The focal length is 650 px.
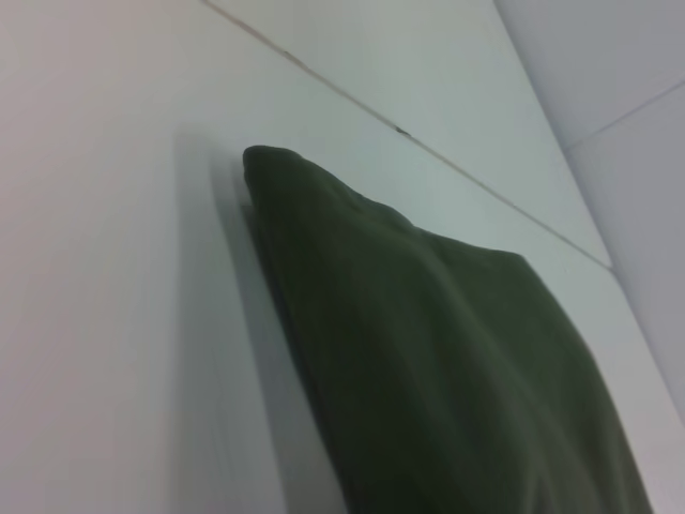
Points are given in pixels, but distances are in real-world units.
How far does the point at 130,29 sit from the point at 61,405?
152 mm

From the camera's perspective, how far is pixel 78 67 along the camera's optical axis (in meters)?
0.21

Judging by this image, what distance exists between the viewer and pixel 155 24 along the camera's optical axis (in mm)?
262

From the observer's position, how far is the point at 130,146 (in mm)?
217

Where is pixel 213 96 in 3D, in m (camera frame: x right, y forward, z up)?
(-0.050, 0.270, 0.068)

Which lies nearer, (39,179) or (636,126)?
(39,179)

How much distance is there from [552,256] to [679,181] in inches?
11.41

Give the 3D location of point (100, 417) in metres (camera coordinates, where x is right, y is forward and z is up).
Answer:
(-0.058, 0.162, -0.038)

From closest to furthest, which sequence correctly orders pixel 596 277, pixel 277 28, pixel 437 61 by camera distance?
pixel 277 28
pixel 437 61
pixel 596 277

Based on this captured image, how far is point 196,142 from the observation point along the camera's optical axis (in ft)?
0.81

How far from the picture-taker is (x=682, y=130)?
0.78 metres

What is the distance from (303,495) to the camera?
205 mm

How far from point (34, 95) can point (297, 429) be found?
131 mm

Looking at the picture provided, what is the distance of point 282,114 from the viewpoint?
0.31 metres

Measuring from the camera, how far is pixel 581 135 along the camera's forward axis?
864 mm

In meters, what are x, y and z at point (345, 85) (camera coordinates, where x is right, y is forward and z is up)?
(0.006, 0.388, 0.105)

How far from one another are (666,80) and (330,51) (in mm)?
590

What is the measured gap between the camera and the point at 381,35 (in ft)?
1.59

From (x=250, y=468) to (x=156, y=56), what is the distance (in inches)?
6.22

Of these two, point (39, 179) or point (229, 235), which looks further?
point (229, 235)

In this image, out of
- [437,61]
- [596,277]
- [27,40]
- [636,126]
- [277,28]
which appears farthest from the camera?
[636,126]

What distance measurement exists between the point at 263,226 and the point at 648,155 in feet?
2.29
